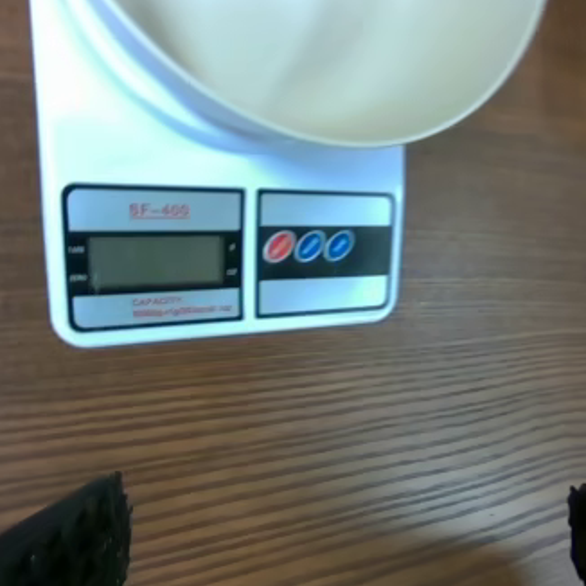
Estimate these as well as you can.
Relative to my gripper, is the scale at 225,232 on the left or the right? Answer: Left
if the hand moves 360 mm straight ahead, does it still fall short of the scale
Answer yes or no. Answer: No
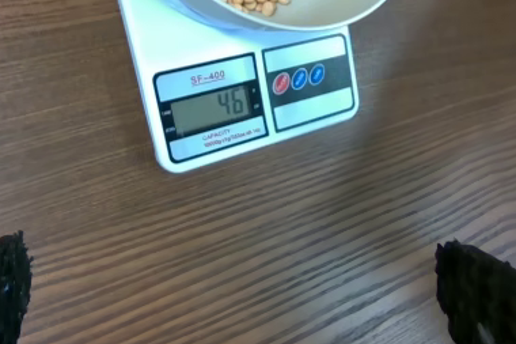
if the hand moves 240 mm straight ahead, does it still fall short of the scale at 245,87
Answer yes or no. Answer: No
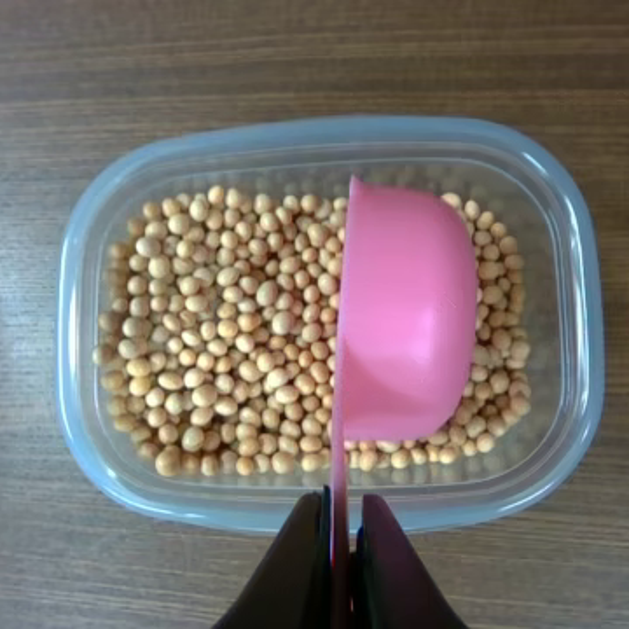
if the hand moves 80 mm straight ahead, does it still fall short of the bowl at 463,156
Answer yes or no. Answer: Yes
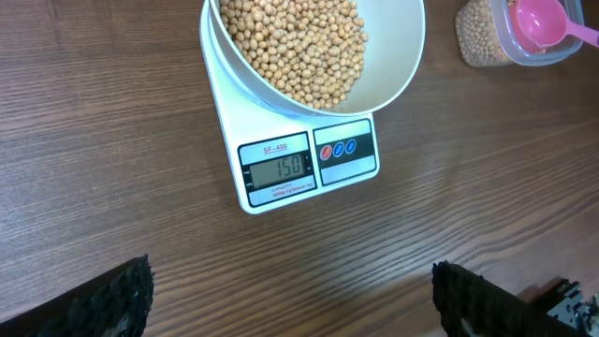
if the hand moves 400 mm straight ahead, does it still fall short of the display
Answer yes or no. Answer: No
